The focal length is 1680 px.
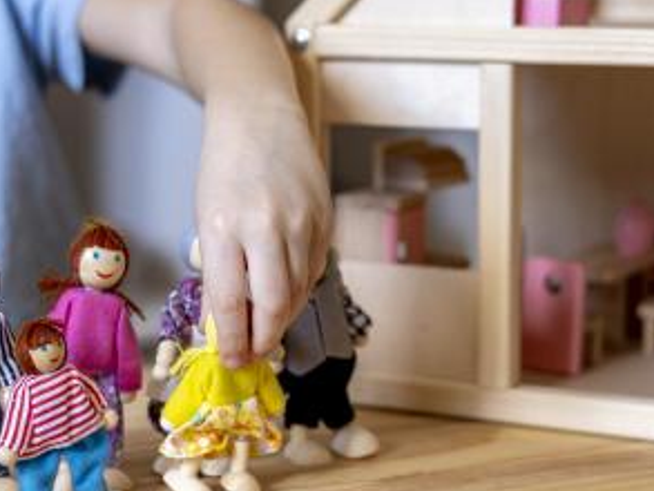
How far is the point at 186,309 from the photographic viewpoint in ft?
2.68

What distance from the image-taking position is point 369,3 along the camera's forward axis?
3.19 feet

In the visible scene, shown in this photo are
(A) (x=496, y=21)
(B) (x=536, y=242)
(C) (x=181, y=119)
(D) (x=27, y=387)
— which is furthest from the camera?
(C) (x=181, y=119)

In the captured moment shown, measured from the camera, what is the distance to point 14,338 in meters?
0.78

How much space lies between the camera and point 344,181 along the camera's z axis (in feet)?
6.56

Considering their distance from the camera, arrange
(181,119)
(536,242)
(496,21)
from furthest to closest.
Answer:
(181,119)
(536,242)
(496,21)

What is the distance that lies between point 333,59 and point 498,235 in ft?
0.47

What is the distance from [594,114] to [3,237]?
1.40 ft

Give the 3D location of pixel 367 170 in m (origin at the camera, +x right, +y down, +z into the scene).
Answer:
(0.05, -0.09, 2.02)

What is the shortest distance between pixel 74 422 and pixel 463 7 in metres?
0.34

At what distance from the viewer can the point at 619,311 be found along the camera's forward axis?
1.15 metres

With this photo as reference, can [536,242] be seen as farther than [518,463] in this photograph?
Yes

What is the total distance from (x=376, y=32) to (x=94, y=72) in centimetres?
32

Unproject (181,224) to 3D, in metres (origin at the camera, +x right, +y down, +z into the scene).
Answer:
(-0.16, -0.02, 1.90)

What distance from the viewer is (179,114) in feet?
6.09

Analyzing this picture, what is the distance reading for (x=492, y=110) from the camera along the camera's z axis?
3.06 ft

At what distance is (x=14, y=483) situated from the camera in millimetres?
793

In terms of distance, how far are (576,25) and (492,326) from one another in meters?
0.18

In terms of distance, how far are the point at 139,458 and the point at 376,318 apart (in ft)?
0.65

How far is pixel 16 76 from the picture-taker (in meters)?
1.17

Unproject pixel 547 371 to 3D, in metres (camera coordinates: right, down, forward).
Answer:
(0.14, 0.08, 1.04)

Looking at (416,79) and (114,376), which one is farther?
(416,79)
